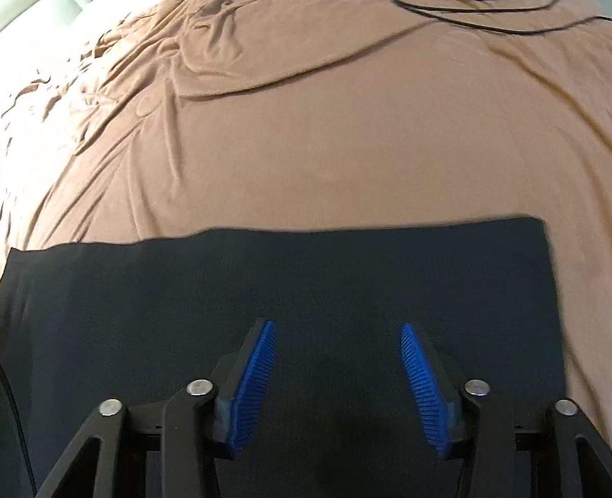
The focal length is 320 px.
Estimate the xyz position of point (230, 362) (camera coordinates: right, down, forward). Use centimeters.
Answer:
(-2.3, 3.4, 9.2)

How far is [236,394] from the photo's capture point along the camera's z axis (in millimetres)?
76

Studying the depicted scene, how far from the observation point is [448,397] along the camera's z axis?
2.75 inches

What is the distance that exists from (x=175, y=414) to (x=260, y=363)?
35 millimetres

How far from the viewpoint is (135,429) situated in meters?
0.07

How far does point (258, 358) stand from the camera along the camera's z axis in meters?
0.10

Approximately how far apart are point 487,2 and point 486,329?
0.43 metres

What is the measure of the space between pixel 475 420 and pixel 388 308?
0.328 ft

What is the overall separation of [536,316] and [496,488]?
0.438ft

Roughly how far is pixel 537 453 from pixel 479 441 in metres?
0.03

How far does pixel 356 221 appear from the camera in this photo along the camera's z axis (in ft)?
0.67

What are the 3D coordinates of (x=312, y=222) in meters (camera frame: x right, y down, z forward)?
(0.004, -0.017, 0.212)

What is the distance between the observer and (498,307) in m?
0.15

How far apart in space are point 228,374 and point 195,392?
0.041 feet

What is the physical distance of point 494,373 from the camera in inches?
5.19

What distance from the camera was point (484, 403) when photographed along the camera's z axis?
0.212 feet

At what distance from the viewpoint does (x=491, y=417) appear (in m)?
0.06

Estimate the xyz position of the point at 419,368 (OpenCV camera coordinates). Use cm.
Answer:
(3.4, 3.7, 9.1)
